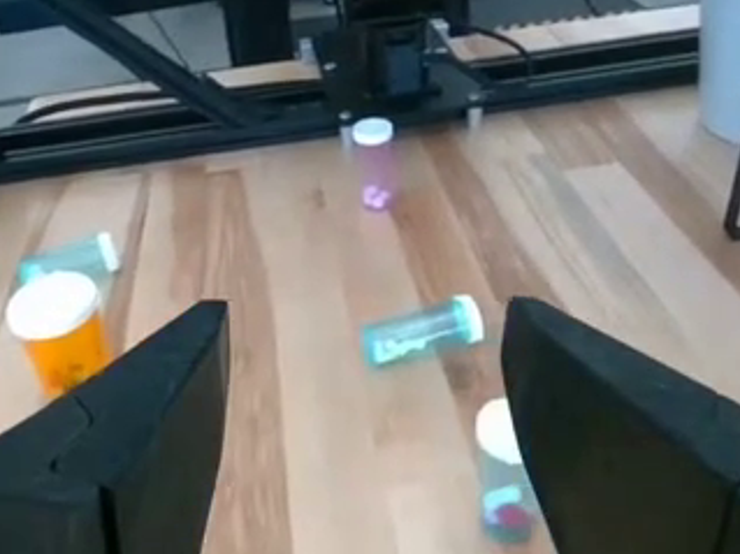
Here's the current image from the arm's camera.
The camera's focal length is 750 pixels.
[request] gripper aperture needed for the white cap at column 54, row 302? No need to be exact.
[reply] Roughly 5 centimeters
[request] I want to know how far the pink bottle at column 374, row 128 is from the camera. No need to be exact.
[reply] Roughly 51 centimeters
